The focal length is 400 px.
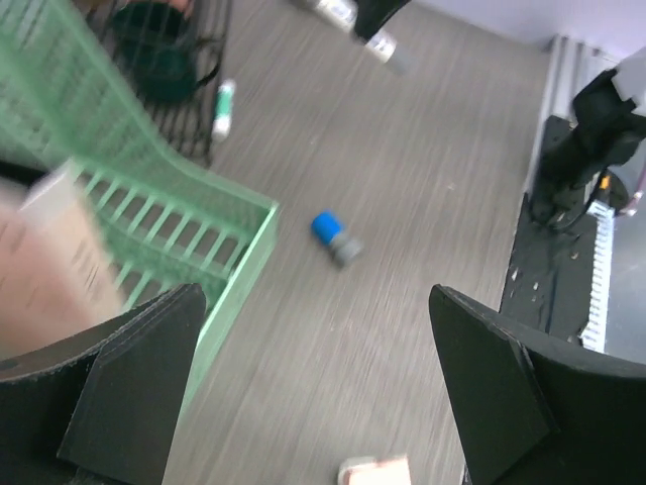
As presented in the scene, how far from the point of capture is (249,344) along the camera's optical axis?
1.339 feet

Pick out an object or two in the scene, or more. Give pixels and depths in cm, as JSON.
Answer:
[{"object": "bottle", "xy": [334, 234], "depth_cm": 45.1}, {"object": "eraser", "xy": [380, 470], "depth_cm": 34.3}]

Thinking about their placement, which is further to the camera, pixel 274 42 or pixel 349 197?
pixel 274 42

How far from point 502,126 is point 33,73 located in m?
0.574

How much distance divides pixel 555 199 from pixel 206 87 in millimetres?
496

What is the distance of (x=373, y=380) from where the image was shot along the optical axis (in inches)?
16.10

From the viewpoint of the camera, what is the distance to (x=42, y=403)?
6.4 centimetres

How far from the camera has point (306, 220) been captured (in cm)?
47.7

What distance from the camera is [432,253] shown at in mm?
481

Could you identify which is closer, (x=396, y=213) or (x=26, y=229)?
(x=26, y=229)

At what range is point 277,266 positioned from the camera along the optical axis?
0.448m

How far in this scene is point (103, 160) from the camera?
443 millimetres

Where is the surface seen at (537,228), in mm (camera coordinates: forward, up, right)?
(514, 21, 279)

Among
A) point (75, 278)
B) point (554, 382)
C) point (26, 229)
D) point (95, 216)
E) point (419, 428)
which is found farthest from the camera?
point (95, 216)

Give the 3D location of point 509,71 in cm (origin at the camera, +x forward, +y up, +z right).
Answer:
(64.2, 28.3, 30.3)

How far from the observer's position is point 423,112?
57.8 cm

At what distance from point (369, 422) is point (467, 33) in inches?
24.99

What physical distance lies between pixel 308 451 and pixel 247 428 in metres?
0.061
